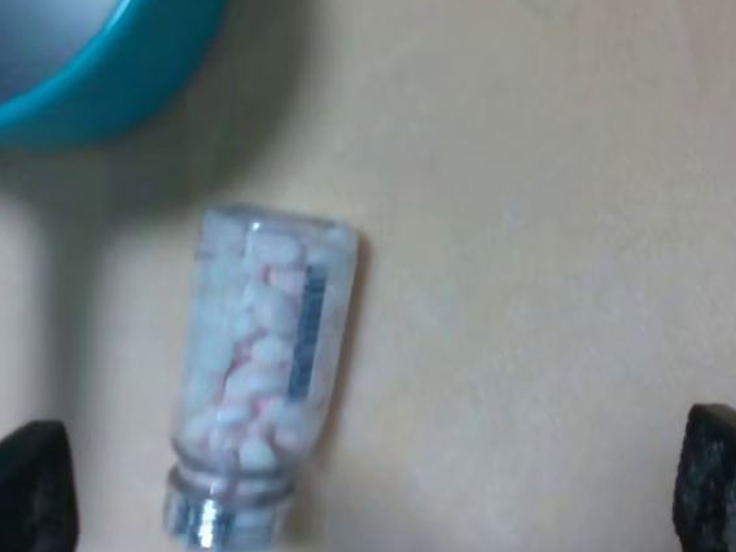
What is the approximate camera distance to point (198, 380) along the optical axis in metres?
0.19

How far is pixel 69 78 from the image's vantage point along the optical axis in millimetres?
140

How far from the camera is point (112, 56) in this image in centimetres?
14.6

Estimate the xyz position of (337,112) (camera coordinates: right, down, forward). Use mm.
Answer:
(-8, -42, 201)

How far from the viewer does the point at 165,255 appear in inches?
8.14

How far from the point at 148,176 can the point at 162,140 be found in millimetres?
10

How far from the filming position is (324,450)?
8.37 inches

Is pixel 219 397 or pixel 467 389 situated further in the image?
pixel 467 389

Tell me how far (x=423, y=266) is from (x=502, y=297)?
0.02 meters

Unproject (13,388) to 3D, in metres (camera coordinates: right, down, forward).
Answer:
(-0.095, 0.030, 0.212)

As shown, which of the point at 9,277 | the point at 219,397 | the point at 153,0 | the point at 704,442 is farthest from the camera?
the point at 9,277

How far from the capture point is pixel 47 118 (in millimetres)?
148

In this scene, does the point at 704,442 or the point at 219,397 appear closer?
the point at 704,442

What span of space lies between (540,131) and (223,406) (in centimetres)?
10.4

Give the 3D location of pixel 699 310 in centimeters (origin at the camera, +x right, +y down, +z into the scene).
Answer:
(8.5, 0.9, 20.5)

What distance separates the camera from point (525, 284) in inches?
8.07

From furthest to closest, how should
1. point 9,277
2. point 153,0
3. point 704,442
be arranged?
point 9,277 > point 153,0 > point 704,442

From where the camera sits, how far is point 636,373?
8.16 inches

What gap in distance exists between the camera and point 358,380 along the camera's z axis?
210 mm

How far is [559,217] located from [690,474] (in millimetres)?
102

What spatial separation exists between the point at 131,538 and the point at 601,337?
137 mm

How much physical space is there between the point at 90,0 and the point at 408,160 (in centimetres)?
9.1

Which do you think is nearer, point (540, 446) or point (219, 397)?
point (219, 397)
